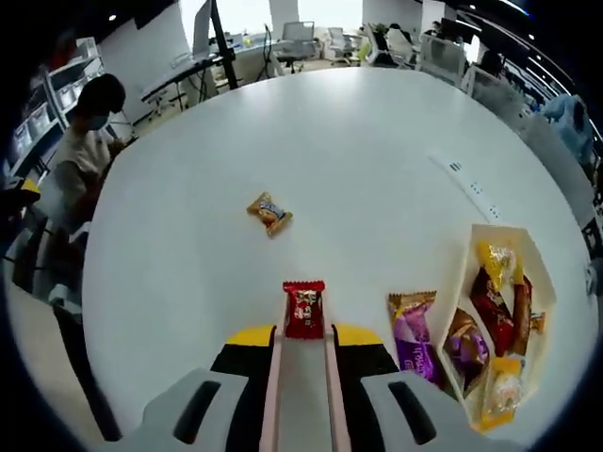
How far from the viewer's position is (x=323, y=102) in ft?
1.013

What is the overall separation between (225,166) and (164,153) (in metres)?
0.174

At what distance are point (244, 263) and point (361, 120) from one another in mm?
269

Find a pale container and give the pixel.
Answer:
(490, 234)

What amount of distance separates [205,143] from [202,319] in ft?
0.859

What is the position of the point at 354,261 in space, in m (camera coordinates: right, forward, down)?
(0.041, 0.159, 0.024)

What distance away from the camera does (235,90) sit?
0.398 m

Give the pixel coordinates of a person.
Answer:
(80,155)

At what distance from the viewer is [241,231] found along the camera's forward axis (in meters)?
0.180

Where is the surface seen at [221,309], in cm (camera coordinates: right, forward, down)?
(-6.8, 14.5, 6.3)

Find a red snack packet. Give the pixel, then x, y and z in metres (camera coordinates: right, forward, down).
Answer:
[304, 309], at (0.000, 0.126, 0.051)

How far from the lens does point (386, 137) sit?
24.4cm

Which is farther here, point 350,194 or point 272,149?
point 272,149

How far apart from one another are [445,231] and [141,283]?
32.4 centimetres

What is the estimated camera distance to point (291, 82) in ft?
1.274

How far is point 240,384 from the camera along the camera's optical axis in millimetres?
52

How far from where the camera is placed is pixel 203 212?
19.6 centimetres

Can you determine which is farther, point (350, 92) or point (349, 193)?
point (350, 92)

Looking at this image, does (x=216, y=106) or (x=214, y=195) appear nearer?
(x=214, y=195)

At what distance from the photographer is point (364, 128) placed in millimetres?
256

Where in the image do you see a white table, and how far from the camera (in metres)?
[377,151], 0.227 metres
